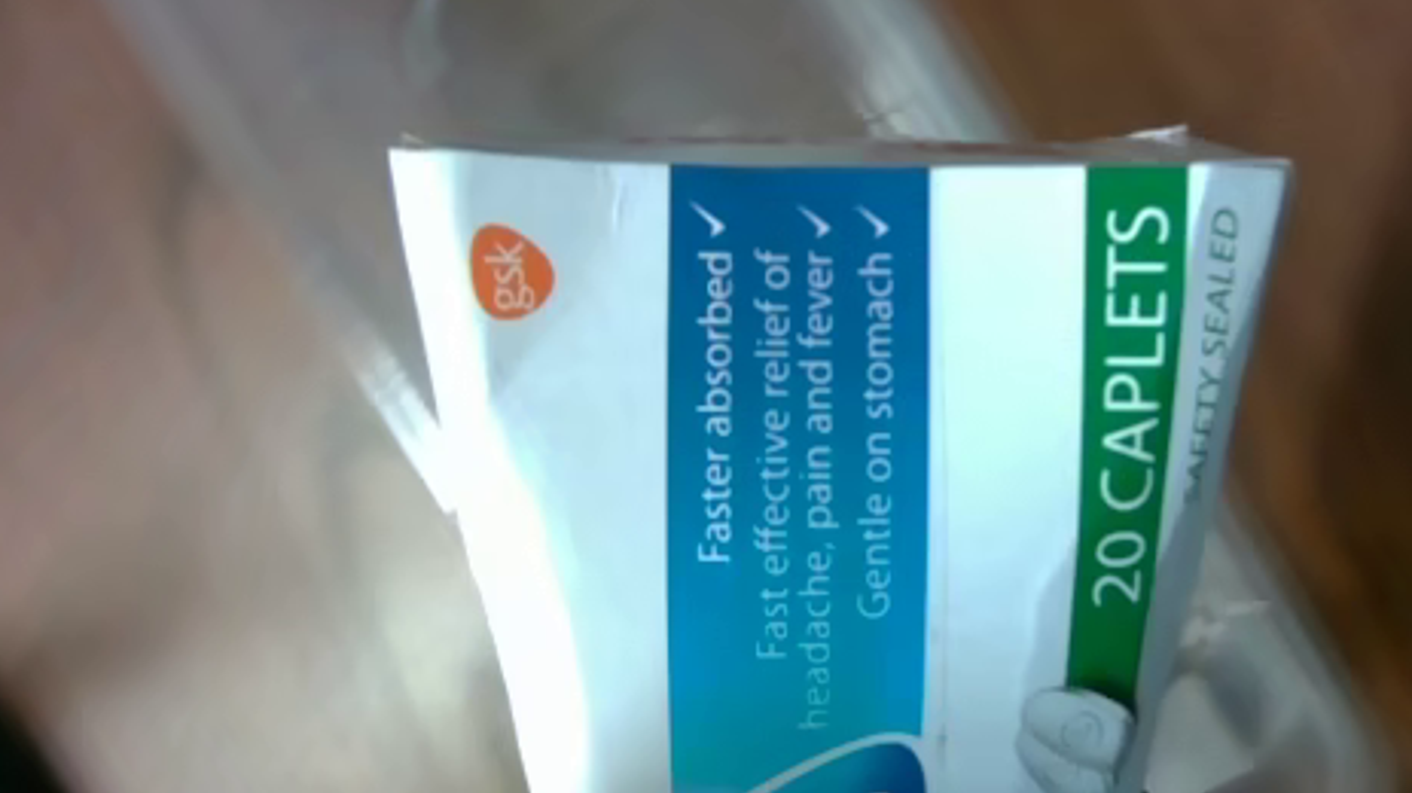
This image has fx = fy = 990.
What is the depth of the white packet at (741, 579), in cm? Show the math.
True span ≈ 4.7 cm
Edge pixels: (480, 581), (1193, 576)
Apparent span = √((1193 − 480)² + (581 − 576)²) = 713 px
Distance = focal length × true span / apparent span = 990 × 4.7 / 713 = 6.5 cm
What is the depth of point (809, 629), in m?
0.063
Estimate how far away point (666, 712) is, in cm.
6.4
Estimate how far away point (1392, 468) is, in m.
0.278
